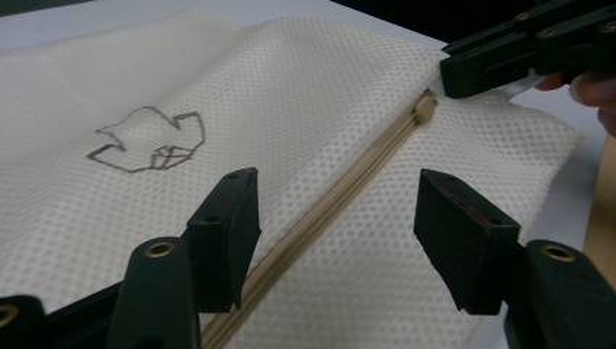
<question>Guess how far the surface at 583,166 is from the lens. Measure in inches.</question>
<answer>9.4 inches</answer>
<question>Estimate how far from the lens the surface at 384,325 is. Measure in inches.</question>
<answer>4.0 inches</answer>
<question>Point to the beige zipper, then give the depth in inches.</question>
<answer>342,199, 5.4 inches</answer>
